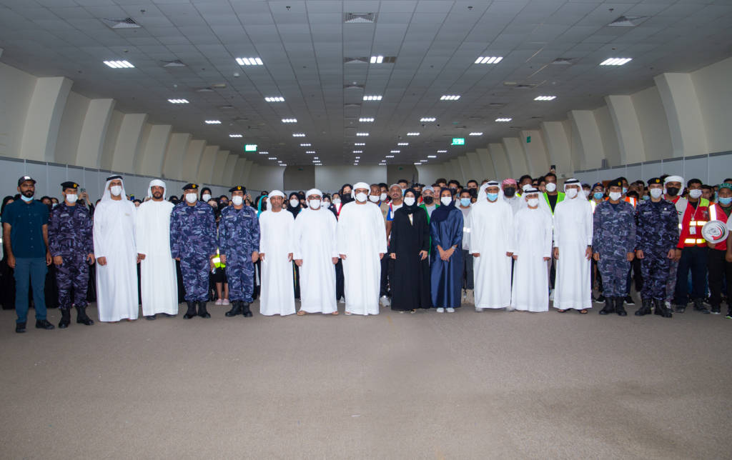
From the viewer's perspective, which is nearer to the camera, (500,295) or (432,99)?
(500,295)

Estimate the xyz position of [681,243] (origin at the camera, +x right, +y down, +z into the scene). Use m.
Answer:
(4.45, 0.20, 6.67)

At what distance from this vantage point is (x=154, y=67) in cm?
1202

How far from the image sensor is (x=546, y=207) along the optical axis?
280 inches

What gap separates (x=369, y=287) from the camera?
6703 millimetres

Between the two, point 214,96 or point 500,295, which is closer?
point 500,295

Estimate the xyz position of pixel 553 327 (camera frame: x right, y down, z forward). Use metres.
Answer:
(2.32, 1.20, 5.84)

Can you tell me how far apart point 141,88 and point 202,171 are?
13508 millimetres

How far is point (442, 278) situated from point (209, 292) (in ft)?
13.0

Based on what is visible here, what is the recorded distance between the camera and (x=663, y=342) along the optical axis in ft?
16.8

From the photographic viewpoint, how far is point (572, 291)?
264 inches

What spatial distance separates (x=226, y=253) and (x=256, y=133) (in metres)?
16.7

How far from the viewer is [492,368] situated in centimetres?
428

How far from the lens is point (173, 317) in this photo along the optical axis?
6.74 m

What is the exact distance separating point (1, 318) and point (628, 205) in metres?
9.26

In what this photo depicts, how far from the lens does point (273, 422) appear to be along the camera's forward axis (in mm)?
3240

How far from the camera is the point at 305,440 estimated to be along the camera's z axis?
299 centimetres

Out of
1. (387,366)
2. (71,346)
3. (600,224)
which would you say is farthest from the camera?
(600,224)

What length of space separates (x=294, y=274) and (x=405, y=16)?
524cm

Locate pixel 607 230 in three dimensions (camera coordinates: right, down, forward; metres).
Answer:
(3.39, 0.01, 6.65)

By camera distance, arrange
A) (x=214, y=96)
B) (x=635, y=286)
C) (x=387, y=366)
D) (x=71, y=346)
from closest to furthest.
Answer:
(x=387, y=366) < (x=71, y=346) < (x=635, y=286) < (x=214, y=96)

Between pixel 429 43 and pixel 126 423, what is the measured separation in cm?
956
